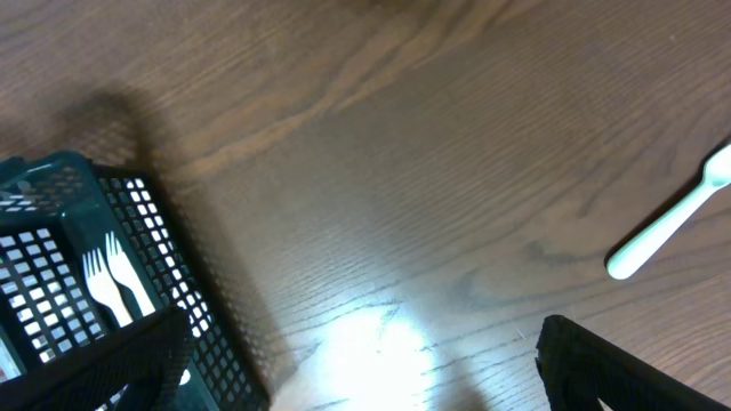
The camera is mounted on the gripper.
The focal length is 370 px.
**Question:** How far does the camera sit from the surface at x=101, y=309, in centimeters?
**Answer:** 34.9cm

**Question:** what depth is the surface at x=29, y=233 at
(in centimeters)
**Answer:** 31.8cm

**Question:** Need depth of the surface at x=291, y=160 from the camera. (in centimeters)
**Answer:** 33.3cm

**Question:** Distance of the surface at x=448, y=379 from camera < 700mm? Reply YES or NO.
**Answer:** YES

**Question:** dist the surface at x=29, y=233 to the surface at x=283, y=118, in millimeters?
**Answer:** 242mm

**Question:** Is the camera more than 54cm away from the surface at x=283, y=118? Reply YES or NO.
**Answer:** NO

